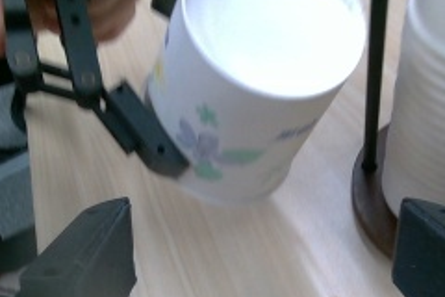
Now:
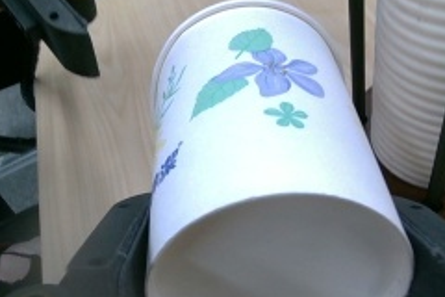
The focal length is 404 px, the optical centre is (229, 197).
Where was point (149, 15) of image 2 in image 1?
[144, 42]
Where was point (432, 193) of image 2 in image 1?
out of view
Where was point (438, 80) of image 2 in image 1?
out of view
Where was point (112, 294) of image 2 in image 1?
on the gripper
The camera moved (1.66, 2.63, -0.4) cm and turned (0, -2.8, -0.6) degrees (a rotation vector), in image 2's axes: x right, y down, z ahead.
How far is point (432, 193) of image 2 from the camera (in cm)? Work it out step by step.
Same point in image 1: out of view, so can't triangulate
Estimated depth ~ 17.2 cm
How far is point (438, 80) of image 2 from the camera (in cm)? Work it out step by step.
Same point in image 1: out of view, so can't triangulate
Estimated depth ~ 14.1 cm
